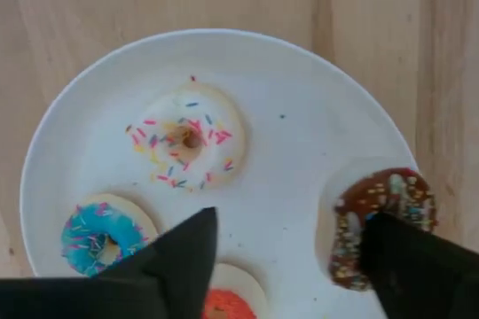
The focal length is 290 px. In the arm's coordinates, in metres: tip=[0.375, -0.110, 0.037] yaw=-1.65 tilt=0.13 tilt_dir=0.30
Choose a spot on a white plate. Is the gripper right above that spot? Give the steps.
White plate: pixel (282, 106)
Going straight down, the gripper lands at: (281, 184)
Gap right in the image ≈ 0.000 m
Gap up in the image ≈ 0.038 m
Image right, in the arm's axes = (cos(yaw), sin(yaw)) = (cos(-1.65), sin(-1.65)) = (-0.079, -0.997)
Image up, in the arm's axes = (-sin(yaw), cos(yaw)) = (0.997, -0.079)
Move = gap right × image right + gap up × image up = 0.000 × (-0.079, -0.997) + 0.038 × (0.997, -0.079) = (0.038, -0.003) m
Goal = tip + move = (0.375, -0.110) + (0.038, -0.003) = (0.413, -0.113) m
Distance to move = √(0.038² + (-0.003)²) = 0.038 m
Lined up (within 0.02 m)? 0.038 ≥ 0.02, so no
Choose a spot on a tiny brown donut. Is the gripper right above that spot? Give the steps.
Tiny brown donut: pixel (362, 197)
Going straight down, the gripper lands at: (281, 184)
Gap right in the image ≈ 0.022 m
Gap up in the image ≈ 0.013 m (as if seen from straight overhead; perspective puts the point's pixel below the landing spot)
Image right, in the arm's axes = (cos(yaw), sin(yaw)) = (cos(-1.65), sin(-1.65)) = (-0.079, -0.997)
Image up, in the arm's axes = (-sin(yaw), cos(yaw)) = (0.997, -0.079)
Move = gap right × image right + gap up × image up = 0.022 × (-0.079, -0.997) + 0.013 × (0.997, -0.079) = (0.011, -0.023) m
Goal = tip + move = (0.375, -0.110) + (0.011, -0.023) = (0.386, -0.133) m
Distance to move = √(0.011² + (-0.023)²) = 0.025 m
Lined up (within 0.02 m)? 0.025 ≥ 0.02, so no
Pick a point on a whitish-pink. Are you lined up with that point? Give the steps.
Whitish-pink: pixel (186, 146)
Going straight down, the gripper lands at: (281, 184)
Gap right in the image ≈ -0.044 m
Gap up in the image ≈ 0.021 m
Image right, in the arm's axes = (cos(yaw), sin(yaw)) = (cos(-1.65), sin(-1.65)) = (-0.079, -0.997)
Image up, in the arm's axes = (-sin(yaw), cos(yaw)) = (0.997, -0.079)
Move = gap right × image right + gap up × image up = -0.044 × (-0.079, -0.997) + 0.021 × (0.997, -0.079) = (0.024, 0.042) m
Goal = tip + move = (0.375, -0.110) + (0.024, 0.042) = (0.399, -0.068) m
Distance to move = √(0.024² + 0.042²) = 0.048 m
Lined up (within 0.02 m)? 0.048 ≥ 0.02, so no
